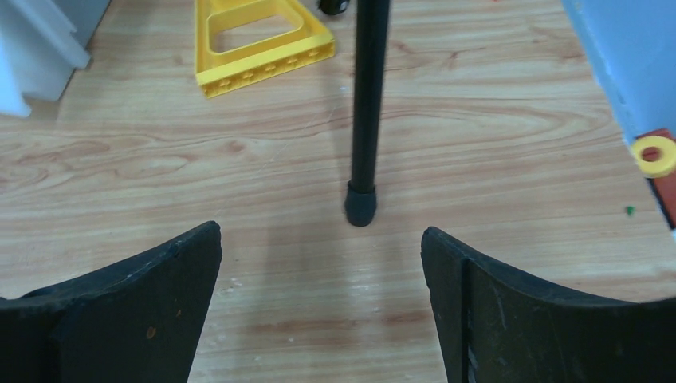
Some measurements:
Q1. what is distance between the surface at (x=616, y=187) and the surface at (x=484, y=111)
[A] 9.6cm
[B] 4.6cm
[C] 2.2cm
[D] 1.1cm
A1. [A] 9.6cm

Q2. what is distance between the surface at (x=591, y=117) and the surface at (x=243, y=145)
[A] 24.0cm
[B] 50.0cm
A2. [A] 24.0cm

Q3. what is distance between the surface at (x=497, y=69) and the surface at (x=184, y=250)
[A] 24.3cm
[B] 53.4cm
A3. [A] 24.3cm

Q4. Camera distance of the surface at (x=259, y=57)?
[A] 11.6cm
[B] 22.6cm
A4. [B] 22.6cm

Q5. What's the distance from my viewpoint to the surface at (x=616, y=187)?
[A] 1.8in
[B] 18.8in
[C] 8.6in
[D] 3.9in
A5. [C] 8.6in

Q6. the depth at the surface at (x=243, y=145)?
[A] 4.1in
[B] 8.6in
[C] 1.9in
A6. [B] 8.6in

